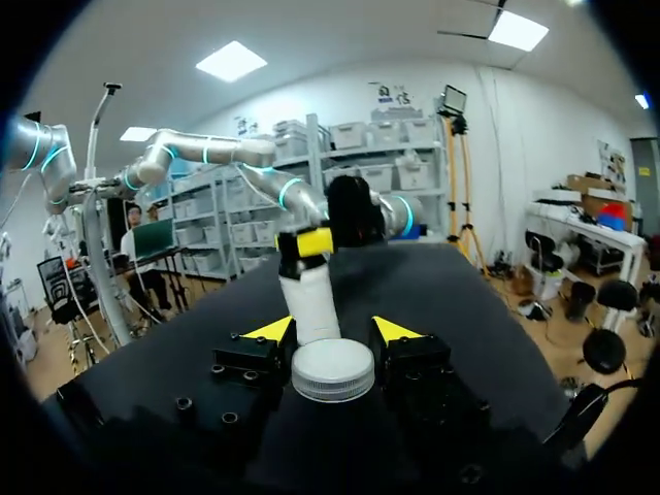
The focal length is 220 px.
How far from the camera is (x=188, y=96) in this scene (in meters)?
1.873

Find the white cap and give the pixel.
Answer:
(332, 371)

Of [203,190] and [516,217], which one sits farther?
[203,190]

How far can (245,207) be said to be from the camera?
6.993 ft

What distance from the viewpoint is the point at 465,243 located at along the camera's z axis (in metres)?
1.905

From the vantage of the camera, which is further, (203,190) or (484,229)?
(203,190)

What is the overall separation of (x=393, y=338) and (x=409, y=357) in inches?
0.67

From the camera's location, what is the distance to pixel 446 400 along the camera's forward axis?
0.052 meters

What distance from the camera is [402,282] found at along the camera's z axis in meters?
0.499

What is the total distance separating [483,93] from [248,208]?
2.901 metres

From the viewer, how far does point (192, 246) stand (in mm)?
2522

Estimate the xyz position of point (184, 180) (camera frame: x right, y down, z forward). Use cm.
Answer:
(-197.0, -85.6, 222.2)

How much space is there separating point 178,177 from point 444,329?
3256mm

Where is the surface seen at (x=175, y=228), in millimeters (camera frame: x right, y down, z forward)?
(-2376, -276, 2581)

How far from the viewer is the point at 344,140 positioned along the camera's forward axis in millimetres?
1703

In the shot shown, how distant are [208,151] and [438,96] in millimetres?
2284

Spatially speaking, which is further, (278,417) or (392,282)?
(392,282)

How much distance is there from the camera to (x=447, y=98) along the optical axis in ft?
3.885
